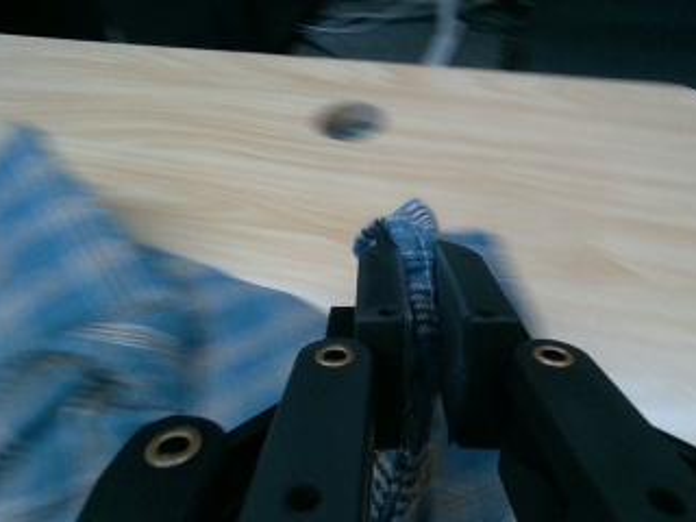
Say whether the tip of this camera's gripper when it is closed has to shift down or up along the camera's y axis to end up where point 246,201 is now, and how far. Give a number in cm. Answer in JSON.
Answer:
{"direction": "up", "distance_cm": 4.5}

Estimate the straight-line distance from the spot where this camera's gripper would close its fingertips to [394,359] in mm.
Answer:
38

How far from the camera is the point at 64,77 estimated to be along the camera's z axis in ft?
1.465

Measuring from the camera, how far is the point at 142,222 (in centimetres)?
30.7

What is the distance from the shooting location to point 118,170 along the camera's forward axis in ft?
1.135

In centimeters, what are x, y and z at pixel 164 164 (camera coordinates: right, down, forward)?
(-13.2, -7.0, 34.5)

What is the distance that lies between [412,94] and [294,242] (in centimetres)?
16.7

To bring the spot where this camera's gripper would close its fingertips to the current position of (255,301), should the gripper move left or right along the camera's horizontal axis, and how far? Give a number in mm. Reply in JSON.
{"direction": "left", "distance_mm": 59}

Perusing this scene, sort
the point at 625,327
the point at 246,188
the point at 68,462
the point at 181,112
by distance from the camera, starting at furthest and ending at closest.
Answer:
1. the point at 181,112
2. the point at 246,188
3. the point at 625,327
4. the point at 68,462

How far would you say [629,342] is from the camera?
215 mm

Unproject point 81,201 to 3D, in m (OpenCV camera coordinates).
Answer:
(-0.129, -0.029, 0.235)

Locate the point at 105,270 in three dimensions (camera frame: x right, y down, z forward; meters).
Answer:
(-0.106, 0.004, 0.212)

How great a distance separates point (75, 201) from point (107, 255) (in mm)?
40

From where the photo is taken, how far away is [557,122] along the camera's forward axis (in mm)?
324

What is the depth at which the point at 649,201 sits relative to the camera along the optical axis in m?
0.269

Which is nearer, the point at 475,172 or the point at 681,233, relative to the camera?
the point at 681,233

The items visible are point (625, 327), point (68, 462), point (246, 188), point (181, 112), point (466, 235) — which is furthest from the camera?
point (181, 112)

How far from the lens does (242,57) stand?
434 millimetres

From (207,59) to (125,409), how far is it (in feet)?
1.141

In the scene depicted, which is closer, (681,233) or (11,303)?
(11,303)

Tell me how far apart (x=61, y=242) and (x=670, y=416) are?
0.914 feet

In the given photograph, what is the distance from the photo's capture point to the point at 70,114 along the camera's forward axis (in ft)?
1.326

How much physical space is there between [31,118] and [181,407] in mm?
338

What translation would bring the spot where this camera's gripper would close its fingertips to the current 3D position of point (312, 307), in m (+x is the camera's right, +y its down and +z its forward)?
(-0.031, 0.016, 0.121)

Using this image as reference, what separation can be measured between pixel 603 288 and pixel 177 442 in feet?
0.767

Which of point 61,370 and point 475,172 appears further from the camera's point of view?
point 475,172

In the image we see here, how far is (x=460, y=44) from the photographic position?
67.10 inches
